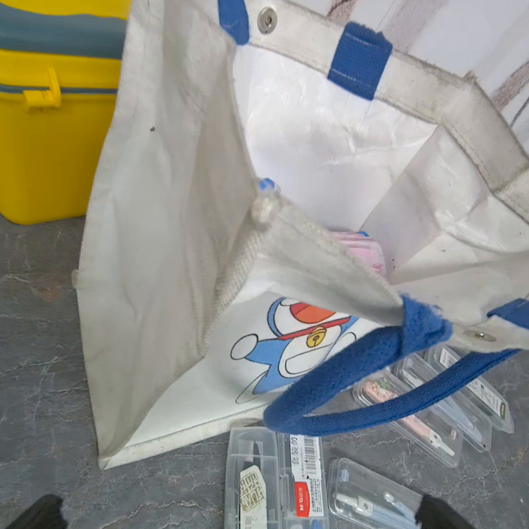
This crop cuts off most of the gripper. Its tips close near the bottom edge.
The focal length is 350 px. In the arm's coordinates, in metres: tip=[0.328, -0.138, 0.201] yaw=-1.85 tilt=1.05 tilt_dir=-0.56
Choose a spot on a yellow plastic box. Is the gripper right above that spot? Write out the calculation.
Yellow plastic box: pixel (30, 56)
Where the gripper would land: (120, 521)
Offset right in the picture ≈ -0.105 m
Offset up in the picture ≈ 0.202 m
Picture right, in the arm's axes = (cos(yaw), sin(yaw)) = (cos(-1.85), sin(-1.85)) = (-0.276, -0.961)
Picture up, in the arm's axes = (-sin(yaw), cos(yaw)) = (0.961, -0.276)
Move = offset right * picture right + offset up * picture up = -0.105 * (-0.276, -0.961) + 0.202 * (0.961, -0.276) = (0.223, 0.045) m
Target = tip + move = (0.328, -0.138) + (0.223, 0.045) = (0.551, -0.093) m
Distance to move = sqrt(0.223^2 + 0.045^2) = 0.227 m
Lined up (within 0.02 m)? 0.227 >= 0.02, so no
